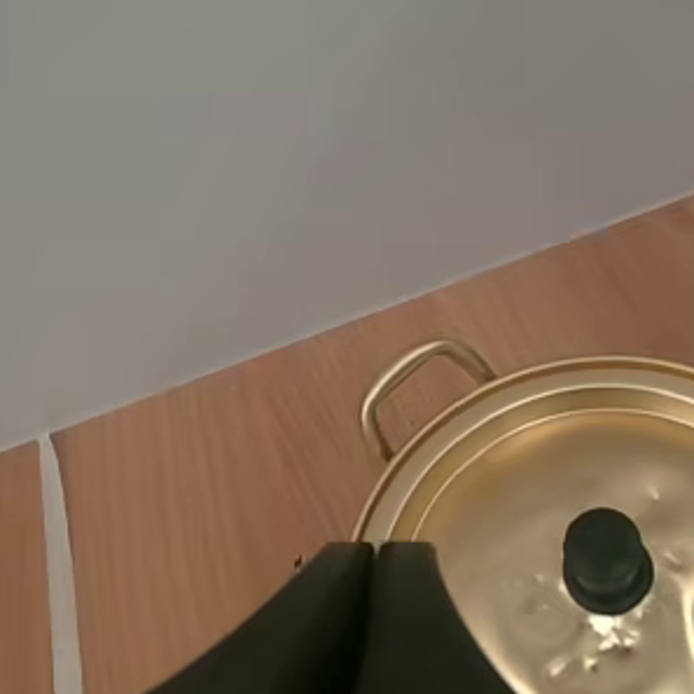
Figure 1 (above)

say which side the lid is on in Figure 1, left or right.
right
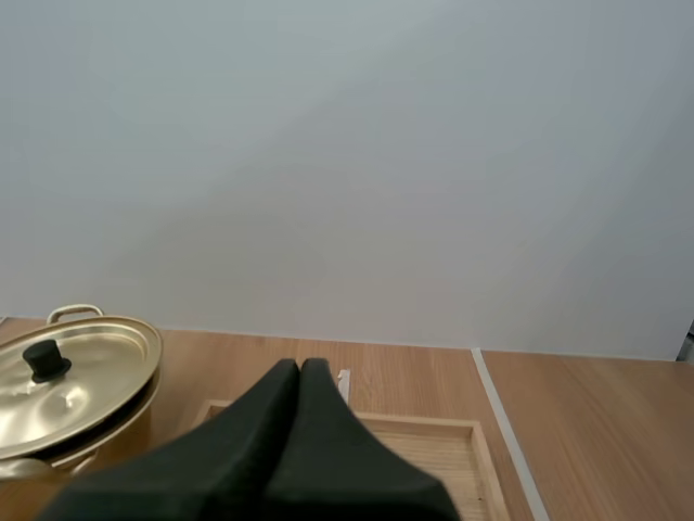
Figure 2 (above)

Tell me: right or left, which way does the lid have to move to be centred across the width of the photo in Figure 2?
right
